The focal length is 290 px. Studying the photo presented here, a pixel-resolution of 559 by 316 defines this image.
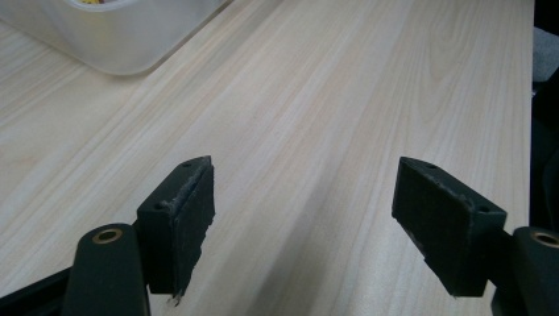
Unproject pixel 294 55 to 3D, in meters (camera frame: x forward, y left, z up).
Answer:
(0.199, -0.010, 0.071)

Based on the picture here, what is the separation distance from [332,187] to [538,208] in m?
0.214

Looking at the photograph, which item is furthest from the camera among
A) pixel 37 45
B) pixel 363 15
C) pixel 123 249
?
pixel 363 15

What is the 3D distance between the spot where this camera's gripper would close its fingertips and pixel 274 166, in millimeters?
43

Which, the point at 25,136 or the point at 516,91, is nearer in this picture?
the point at 25,136

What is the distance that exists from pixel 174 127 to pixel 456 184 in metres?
0.137

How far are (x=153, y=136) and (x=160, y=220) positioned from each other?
10.2 centimetres

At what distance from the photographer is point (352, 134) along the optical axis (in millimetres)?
172

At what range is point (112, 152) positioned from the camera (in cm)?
14.6

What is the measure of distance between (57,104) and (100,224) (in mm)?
77

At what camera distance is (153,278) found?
0.222ft

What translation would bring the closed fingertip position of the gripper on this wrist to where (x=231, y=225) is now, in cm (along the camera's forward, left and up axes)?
(2.3, 3.3, -2.5)

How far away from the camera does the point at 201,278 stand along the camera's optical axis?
0.406 ft

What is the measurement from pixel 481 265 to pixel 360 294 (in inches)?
3.02

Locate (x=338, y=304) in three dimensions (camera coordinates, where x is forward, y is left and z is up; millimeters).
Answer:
(126, -26, -65)

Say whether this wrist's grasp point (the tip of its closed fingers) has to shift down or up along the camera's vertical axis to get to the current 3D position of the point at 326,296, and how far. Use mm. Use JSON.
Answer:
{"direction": "down", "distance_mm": 54}

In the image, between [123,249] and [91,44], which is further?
[91,44]

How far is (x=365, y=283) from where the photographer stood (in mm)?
132

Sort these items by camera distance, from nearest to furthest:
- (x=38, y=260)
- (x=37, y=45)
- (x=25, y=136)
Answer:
(x=38, y=260), (x=25, y=136), (x=37, y=45)

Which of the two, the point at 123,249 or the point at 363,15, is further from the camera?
the point at 363,15

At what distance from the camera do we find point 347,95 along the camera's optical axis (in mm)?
187

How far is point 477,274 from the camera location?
2.51 inches

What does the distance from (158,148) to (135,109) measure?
0.096 feet

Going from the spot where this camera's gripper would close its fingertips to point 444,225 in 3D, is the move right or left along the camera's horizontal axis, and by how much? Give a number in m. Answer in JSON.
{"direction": "right", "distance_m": 0.029}

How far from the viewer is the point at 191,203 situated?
0.243 feet

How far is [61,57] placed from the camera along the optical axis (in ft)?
0.560

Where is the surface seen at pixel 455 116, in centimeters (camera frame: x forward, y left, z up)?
(19.1, -11.8, 2.8)
